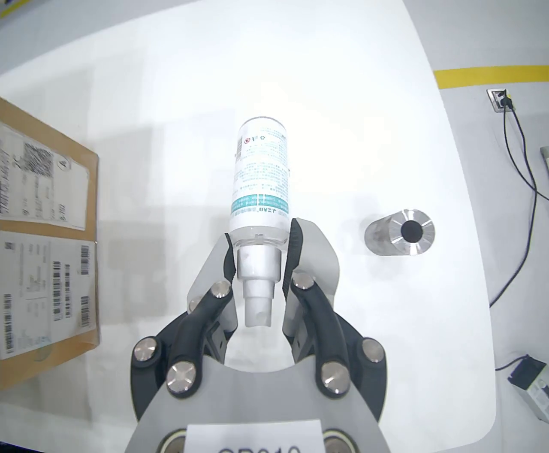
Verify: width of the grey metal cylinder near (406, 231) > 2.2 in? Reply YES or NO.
NO

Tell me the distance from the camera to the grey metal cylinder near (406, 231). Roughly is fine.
7 in

